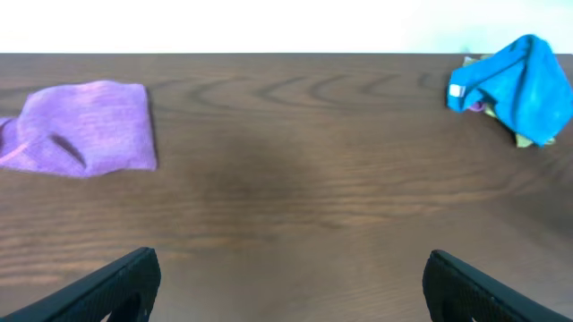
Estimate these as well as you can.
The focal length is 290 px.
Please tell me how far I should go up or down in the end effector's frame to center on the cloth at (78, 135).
It's 5.3 cm down in the gripper's frame.
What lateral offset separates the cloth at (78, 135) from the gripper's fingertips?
It comes to 25.6 cm to the left.
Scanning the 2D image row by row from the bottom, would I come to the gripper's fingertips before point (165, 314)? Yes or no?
No.
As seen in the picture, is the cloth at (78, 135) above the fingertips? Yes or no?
Yes.
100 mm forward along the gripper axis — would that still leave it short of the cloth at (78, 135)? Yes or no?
yes
